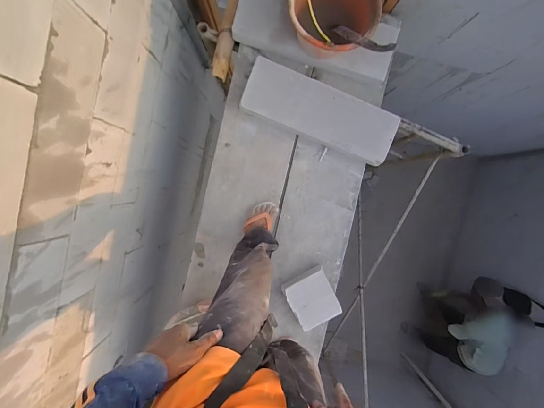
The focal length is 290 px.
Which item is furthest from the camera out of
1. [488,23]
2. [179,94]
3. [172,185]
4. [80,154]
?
[172,185]

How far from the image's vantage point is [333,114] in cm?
118.1

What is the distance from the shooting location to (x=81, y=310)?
1.073 metres

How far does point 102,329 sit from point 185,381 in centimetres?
111.1

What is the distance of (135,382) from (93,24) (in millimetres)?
919

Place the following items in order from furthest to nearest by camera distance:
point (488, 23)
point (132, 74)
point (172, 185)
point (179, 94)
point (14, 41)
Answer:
point (172, 185) → point (179, 94) → point (488, 23) → point (132, 74) → point (14, 41)

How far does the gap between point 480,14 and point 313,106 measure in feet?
2.586

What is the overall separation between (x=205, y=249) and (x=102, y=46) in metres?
0.790

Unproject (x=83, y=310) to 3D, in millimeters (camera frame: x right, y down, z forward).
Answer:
(-701, 399, 1088)

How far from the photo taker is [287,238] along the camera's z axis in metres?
1.253

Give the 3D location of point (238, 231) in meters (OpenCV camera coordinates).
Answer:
(-0.144, 0.118, 1.247)

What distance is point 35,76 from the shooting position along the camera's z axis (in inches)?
26.23

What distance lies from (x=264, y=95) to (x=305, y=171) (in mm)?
353

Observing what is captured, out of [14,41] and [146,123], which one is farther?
[146,123]

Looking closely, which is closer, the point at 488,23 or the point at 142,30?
the point at 142,30

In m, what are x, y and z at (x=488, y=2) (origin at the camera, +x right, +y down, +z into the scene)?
(0.860, -0.799, 1.139)

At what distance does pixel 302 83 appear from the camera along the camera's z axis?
1151 millimetres

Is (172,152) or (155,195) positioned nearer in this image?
(155,195)

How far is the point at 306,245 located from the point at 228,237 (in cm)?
34.1

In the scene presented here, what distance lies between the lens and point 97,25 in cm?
84.5

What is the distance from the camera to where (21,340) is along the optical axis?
0.795 meters

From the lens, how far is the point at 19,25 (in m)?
0.607

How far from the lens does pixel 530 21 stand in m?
1.163
